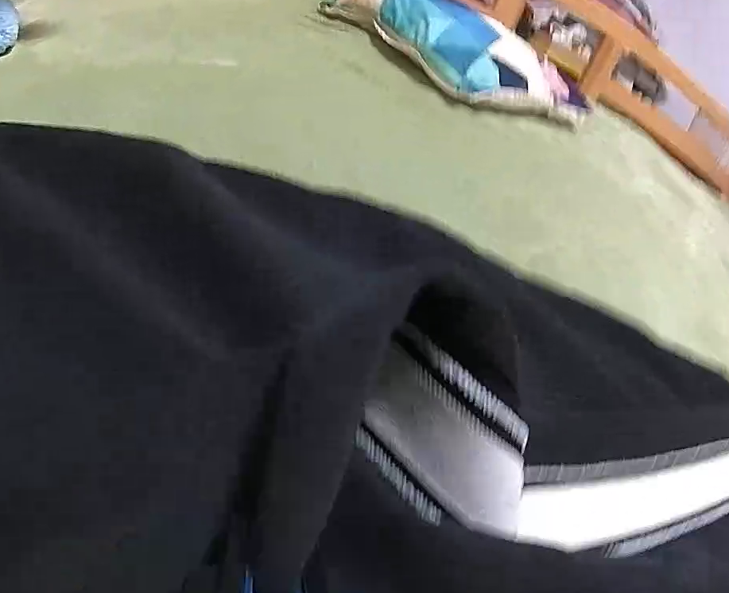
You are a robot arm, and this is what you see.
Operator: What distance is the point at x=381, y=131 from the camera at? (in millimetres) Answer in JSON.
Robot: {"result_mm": 405}
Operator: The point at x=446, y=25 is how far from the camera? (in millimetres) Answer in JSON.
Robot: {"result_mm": 571}
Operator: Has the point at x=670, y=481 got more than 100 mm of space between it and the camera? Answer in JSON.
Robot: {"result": true}
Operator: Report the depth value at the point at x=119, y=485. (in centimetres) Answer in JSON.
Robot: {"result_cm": 12.0}
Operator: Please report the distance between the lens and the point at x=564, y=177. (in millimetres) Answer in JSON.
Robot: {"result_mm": 528}
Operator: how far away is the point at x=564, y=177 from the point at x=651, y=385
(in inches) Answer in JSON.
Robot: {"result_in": 12.4}
